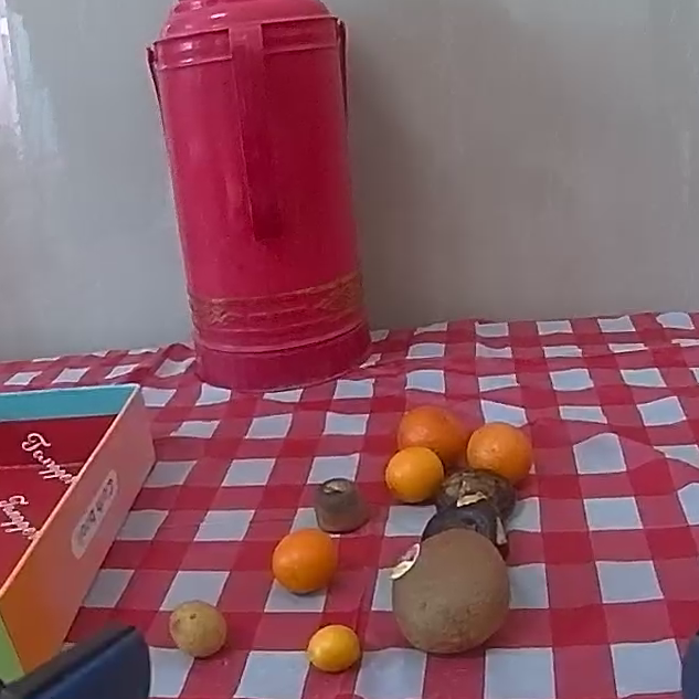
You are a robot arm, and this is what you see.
If some code reports x(the small orange fruit @ [307, 554]) > x(the large brown kiwi-like fruit @ [448, 589]) for this photo, which way across the image, right or left, does its x-axis run? left
A bar sliding in from the right side of the image would reach which one last, the large brown kiwi-like fruit @ [448, 589] or the small orange fruit @ [307, 554]? the small orange fruit
